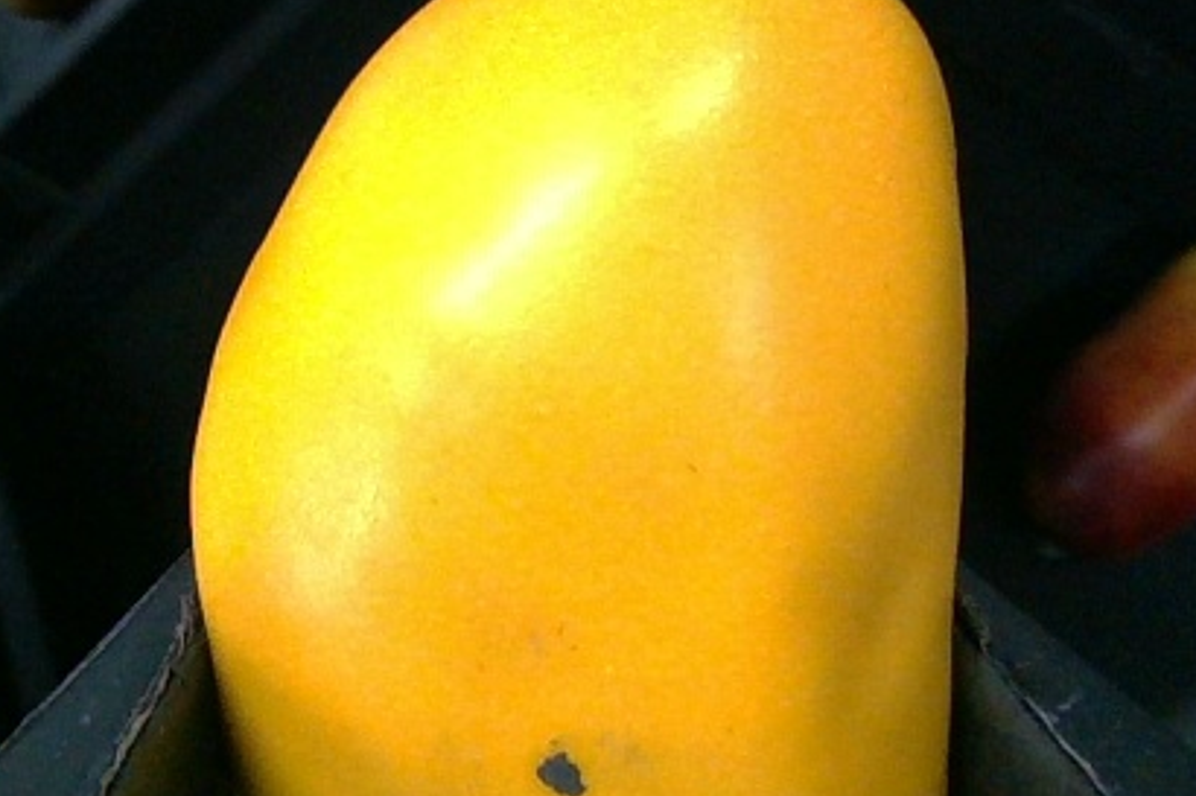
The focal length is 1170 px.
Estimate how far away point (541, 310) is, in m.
0.072
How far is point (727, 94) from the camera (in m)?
0.075
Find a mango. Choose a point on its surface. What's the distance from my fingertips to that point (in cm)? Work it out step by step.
Where the fingertips would meet: pixel (567, 586), depth ~ 10.0 cm
Mango: pixel (593, 403), depth ~ 7.1 cm
Forward = object depth - fingertip depth = 7.1 - 10.0 = -2.9 cm
Right of the fingertips ~ -0.1 cm
Down from the fingertips ~ -1.8 cm
Total distance = sqrt(forward**2 + right**2 + down**2) = sqrt((-2.9)**2 + (-0.1)**2 + (-1.8)**2) = 3.4 cm
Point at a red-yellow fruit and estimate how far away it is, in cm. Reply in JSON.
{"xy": [1174, 395], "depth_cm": 40.0}
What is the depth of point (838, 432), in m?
0.072
